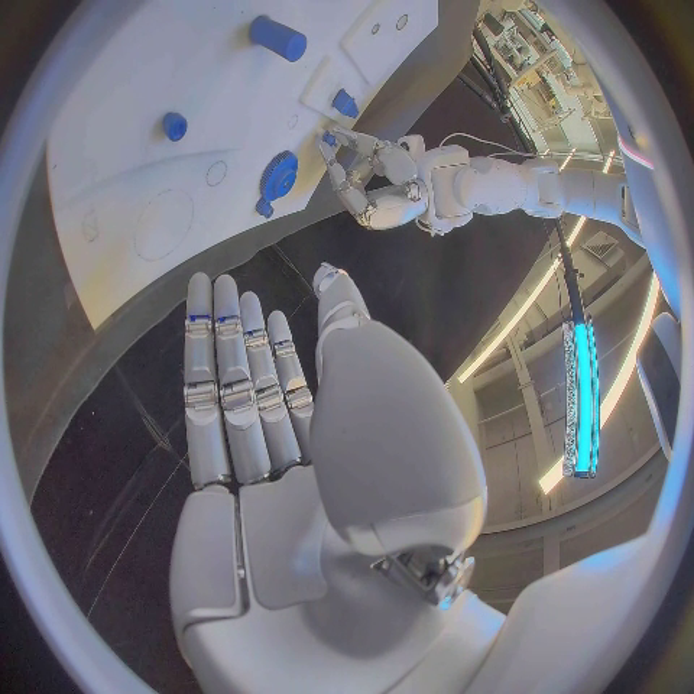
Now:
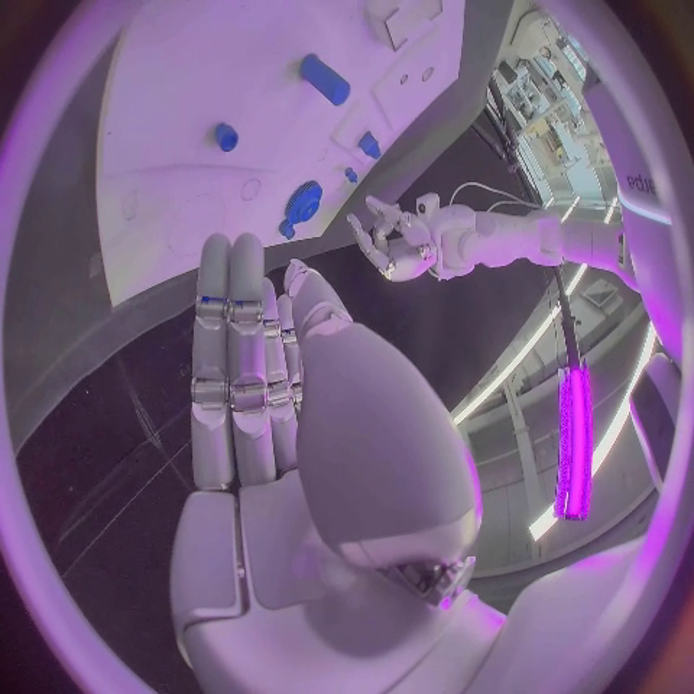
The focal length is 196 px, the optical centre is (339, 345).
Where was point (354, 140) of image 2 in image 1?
[327, 101]
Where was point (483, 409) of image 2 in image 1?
[488, 365]
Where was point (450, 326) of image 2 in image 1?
[449, 284]
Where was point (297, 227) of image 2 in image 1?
[274, 204]
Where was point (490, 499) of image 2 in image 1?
[499, 454]
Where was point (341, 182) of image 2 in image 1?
[319, 148]
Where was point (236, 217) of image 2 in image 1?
[206, 206]
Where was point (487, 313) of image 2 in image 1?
[487, 267]
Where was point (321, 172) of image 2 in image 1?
[294, 141]
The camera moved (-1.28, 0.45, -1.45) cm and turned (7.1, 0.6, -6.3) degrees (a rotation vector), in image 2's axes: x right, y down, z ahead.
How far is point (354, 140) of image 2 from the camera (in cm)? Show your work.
Match in image 1: (327, 101)
Lens distortion: too large to triangulate
Estimated depth ≈ 20.7 cm
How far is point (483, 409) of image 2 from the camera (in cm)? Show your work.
Match in image 1: (488, 365)
Lens distortion: too large to triangulate
Estimated depth ≈ 233.9 cm
